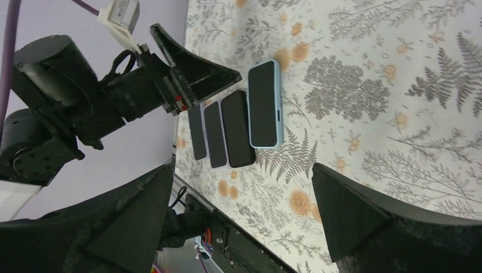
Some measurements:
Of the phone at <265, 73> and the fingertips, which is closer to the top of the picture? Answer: The phone at <265, 73> is closer to the top edge than the fingertips.
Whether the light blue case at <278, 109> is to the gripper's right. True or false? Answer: true
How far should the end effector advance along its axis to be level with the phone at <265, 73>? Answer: The phone at <265, 73>: 28.2cm.
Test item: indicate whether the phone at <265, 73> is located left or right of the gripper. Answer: Right, judging by the image.
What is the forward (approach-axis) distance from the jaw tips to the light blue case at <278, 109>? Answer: Around 22.2cm forward.
